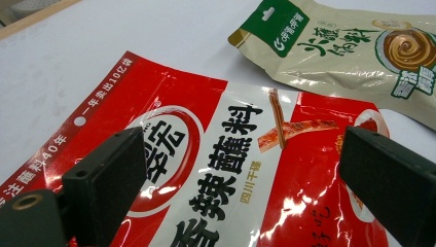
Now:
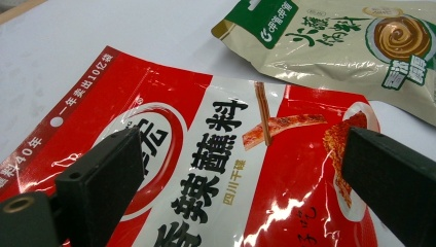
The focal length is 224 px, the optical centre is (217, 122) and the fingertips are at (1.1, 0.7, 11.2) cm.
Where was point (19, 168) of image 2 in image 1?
[45, 163]
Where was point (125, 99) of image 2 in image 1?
[144, 101]
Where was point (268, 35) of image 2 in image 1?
[281, 45]
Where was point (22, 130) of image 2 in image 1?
[45, 128]
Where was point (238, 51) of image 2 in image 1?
[252, 59]
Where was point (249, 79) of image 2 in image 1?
[263, 86]
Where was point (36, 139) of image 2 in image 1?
[61, 137]
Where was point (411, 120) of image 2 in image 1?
[420, 128]
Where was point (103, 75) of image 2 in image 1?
[123, 78]
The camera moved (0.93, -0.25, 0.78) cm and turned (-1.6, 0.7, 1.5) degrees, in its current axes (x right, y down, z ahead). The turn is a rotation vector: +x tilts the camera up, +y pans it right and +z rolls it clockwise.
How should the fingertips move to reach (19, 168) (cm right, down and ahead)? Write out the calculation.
Same point in image 1: (45, 163)
Lens distortion: small
With the camera's turn undone = (45, 163) rotated by (1.6, -0.7, -1.5) degrees = (43, 161)
Shift in x = 43 - 19 = 24 px
Pixels from centre = 43 - 217 = -174 px
Depth = (focal length * move right - pixels from centre * move ahead) / shift = (224 * 0.93 - (-174) * 0.78) / 24 = (208.32 - (-135.72)) / 24 = 344.04 / 24 = 14.3 cm
Right of the camera ~ -12.8 cm
Down from the camera ~ 2.9 cm
Offset = (right, down, depth) - fingertips = (-12.8, 2.9, 14.3) - (1.1, 0.7, 11.2) = (-13.9, 2.2, 3.1) cm
Between the fingers? no
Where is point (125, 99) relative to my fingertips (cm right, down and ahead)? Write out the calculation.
Same point in image 1: (144, 101)
Lens distortion: small
With the camera's turn undone = (144, 101) rotated by (1.6, -0.7, -1.5) degrees = (140, 97)
Shift in x = 140 - 125 = 15 px
Pixels from centre = 140 - 217 = -77 px
Depth = (focal length * move right - pixels from centre * move ahead) / shift = (224 * 0.93 - (-77) * 0.78) / 15 = (208.32 - (-60.06)) / 15 = 268.38 / 15 = 17.9 cm
Right of the camera = (x - centre x) * depth / focal length = (125 - 217) * 17.9 / 224 = -7.4 cm
Down from the camera = (y - centre y) * depth / focal length = (99 - 122) * 17.9 / 224 = -1.8 cm
Offset = (right, down, depth) - fingertips = (-7.4, -1.8, 17.9) - (1.1, 0.7, 11.2) = (-8.5, -2.5, 6.7) cm
Between the fingers? no
